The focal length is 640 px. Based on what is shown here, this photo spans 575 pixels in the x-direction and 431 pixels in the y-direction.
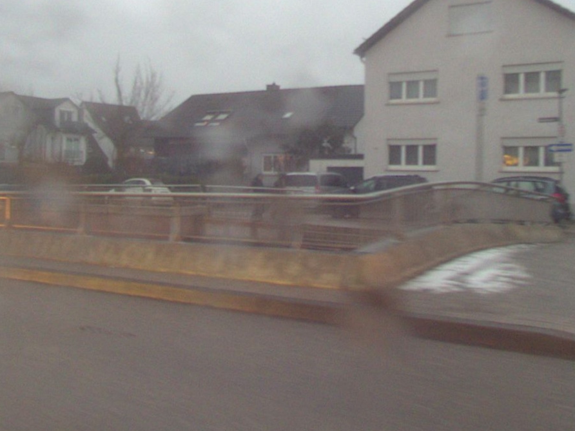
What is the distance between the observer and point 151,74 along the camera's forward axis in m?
25.2

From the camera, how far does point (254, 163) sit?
144 ft

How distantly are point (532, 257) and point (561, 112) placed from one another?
17451mm

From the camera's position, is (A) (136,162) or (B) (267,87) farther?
(B) (267,87)

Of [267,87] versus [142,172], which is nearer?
[142,172]

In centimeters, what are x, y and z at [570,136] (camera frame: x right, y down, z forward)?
(969, -268, 2228)

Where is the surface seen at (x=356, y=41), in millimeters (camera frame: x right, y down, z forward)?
(3020, -7386, 27696)

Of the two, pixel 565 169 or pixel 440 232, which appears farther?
pixel 565 169

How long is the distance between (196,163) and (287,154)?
12.5 m

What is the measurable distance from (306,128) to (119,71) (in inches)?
561

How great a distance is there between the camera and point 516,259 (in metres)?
8.53

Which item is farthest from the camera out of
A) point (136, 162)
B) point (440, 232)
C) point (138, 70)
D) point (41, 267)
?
point (136, 162)

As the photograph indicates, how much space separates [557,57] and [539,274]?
19114mm

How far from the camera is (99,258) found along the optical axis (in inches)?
364

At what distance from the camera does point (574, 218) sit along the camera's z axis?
73.2 ft

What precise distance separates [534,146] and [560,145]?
8.46ft

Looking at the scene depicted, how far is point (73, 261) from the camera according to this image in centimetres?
953

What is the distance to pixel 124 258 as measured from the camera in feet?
29.5

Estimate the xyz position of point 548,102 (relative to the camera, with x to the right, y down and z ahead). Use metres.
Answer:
(9.86, -4.19, 24.44)

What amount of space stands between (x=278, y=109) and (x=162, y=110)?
884 inches

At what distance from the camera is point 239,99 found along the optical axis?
1948 inches

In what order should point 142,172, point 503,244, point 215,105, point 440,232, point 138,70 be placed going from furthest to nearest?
point 215,105
point 142,172
point 138,70
point 503,244
point 440,232

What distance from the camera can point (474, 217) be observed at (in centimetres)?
1033
